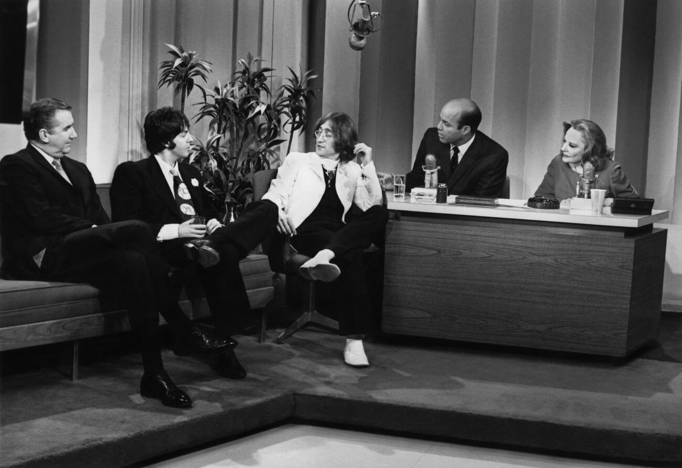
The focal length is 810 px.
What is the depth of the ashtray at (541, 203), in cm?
394.9
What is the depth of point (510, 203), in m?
4.14
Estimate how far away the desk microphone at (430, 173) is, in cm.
420.3
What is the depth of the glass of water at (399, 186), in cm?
420.3
